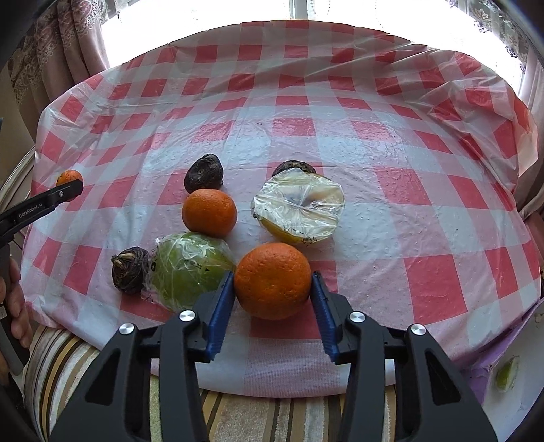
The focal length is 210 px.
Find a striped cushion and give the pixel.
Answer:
(238, 418)

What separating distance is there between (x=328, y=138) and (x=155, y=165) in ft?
0.731

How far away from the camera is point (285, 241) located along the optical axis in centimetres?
13.0

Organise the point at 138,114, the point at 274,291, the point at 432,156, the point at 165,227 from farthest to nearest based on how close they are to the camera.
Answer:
the point at 138,114
the point at 432,156
the point at 165,227
the point at 274,291

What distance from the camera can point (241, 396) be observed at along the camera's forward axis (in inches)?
3.70

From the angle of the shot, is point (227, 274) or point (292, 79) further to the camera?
point (292, 79)

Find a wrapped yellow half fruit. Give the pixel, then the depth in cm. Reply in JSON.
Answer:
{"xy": [299, 209], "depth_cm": 13.5}

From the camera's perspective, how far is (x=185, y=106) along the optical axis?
1.185 ft

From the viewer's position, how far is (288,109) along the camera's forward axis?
0.294m

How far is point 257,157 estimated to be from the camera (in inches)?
8.59

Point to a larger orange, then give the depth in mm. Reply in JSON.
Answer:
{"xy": [272, 281], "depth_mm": 101}

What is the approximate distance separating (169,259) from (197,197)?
0.048 metres

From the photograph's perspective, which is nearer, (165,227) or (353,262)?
(353,262)

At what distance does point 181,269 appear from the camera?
10.9 cm

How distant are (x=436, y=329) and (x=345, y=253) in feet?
0.309

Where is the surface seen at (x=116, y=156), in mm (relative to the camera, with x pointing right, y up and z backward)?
(-276, 120, -277)

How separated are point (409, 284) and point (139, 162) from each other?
1.126 feet

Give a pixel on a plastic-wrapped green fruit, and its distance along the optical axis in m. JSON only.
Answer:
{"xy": [189, 267], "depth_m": 0.111}

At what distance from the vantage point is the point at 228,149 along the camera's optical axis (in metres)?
0.235

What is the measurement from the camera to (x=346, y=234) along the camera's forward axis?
0.506ft

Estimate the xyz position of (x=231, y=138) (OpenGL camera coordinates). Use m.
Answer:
(-0.054, 0.111, -0.249)
